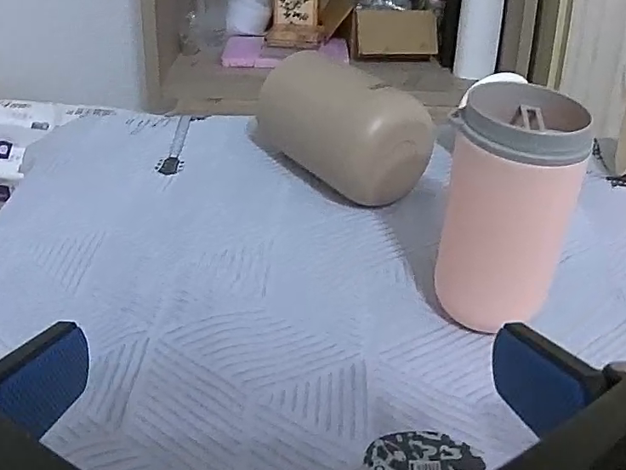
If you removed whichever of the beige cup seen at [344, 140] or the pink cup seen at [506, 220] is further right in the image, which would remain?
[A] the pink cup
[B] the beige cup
B
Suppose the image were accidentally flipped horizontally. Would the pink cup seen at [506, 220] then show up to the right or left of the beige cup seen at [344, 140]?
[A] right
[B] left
B
